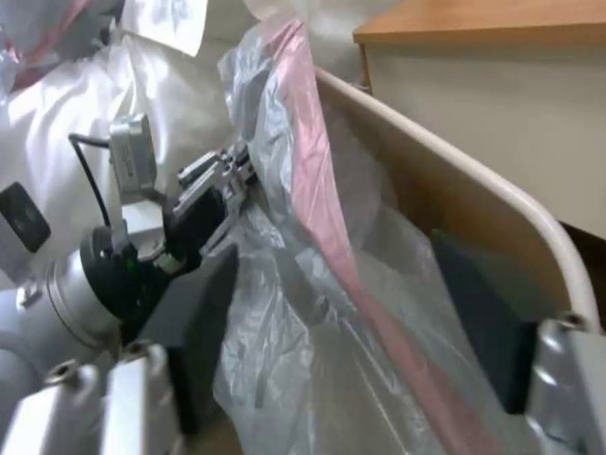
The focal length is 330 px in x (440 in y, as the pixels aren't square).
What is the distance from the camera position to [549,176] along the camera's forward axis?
0.341 m

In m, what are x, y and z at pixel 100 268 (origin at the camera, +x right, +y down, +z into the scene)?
(-0.161, 0.025, 0.266)

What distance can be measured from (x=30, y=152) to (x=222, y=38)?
0.901 ft

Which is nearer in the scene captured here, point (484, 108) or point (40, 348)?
point (40, 348)

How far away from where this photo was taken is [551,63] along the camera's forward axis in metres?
0.294

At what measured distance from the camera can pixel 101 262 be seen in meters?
0.266

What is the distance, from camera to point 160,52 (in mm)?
468

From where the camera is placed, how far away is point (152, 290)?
28.3 centimetres

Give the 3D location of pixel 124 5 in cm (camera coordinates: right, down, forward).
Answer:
(-27.2, -25.4, 50.6)

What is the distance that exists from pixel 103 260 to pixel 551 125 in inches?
16.48

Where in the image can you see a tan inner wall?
(461,204)

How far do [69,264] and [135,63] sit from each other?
11.35 inches

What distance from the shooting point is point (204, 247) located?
276 millimetres

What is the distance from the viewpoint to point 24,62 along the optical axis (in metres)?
0.463

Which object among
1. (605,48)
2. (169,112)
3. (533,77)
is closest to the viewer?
(605,48)

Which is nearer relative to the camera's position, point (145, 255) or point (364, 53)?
point (145, 255)

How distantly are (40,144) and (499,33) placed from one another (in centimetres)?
55.4

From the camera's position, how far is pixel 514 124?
353mm
